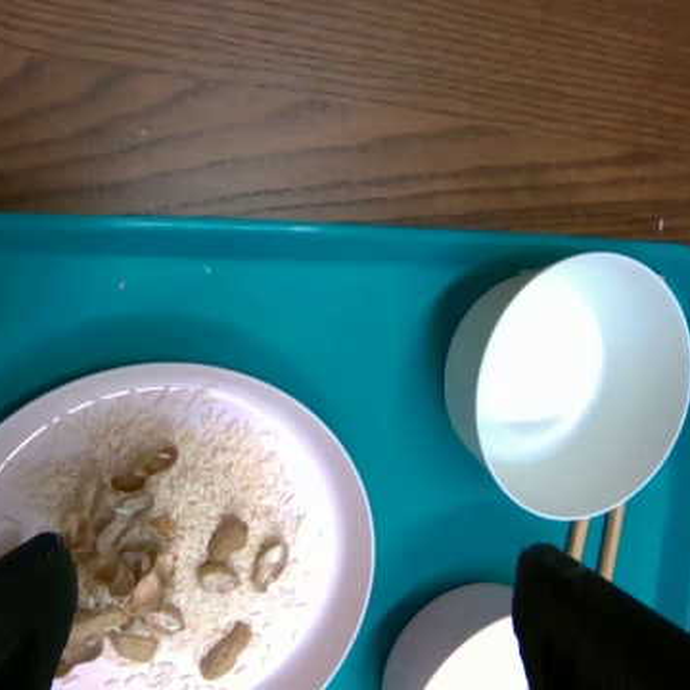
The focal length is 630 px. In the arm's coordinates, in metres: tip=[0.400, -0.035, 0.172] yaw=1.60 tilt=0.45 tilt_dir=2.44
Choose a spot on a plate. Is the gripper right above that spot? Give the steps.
Plate: pixel (263, 468)
Where the gripper would land: (170, 381)
Offset right in the image ≈ 0.040 m
Offset up in the image ≈ -0.041 m
Image right, in the arm's axes = (cos(yaw), sin(yaw)) = (cos(1.60), sin(1.60)) = (-0.029, 1.000)
Image up, in the arm's axes = (-sin(yaw), cos(yaw)) = (-1.000, -0.029)
Move = offset right * image right + offset up * image up = 0.040 * (-0.029, 1.000) + (-0.041) * (-1.000, -0.029) = (0.040, 0.041) m
New position = tip + move = (0.400, -0.035) + (0.040, 0.041) = (0.440, 0.006) m
Length of the move = sqrt(0.040^2 + 0.041^2) = 0.057 m
Lined up (within 0.02 m)? 0.057 >= 0.02, so no
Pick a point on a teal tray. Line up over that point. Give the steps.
Teal tray: pixel (37, 299)
Where the gripper would land: (170, 381)
Offset right in the image ≈ -0.048 m
Offset up in the image ≈ 0.031 m
Image right, in the arm's axes = (cos(yaw), sin(yaw)) = (cos(1.60), sin(1.60)) = (-0.029, 1.000)
Image up, in the arm's axes = (-sin(yaw), cos(yaw)) = (-1.000, -0.029)
Move = offset right * image right + offset up * image up = -0.048 * (-0.029, 1.000) + 0.031 * (-1.000, -0.029) = (-0.030, -0.049) m
New position = tip + move = (0.400, -0.035) + (-0.030, -0.049) = (0.370, -0.084) m
Length of the move = sqrt((-0.030)^2 + (-0.049)^2) = 0.057 m
Lined up before moving (within 0.02 m)? 0.057 >= 0.02, so no
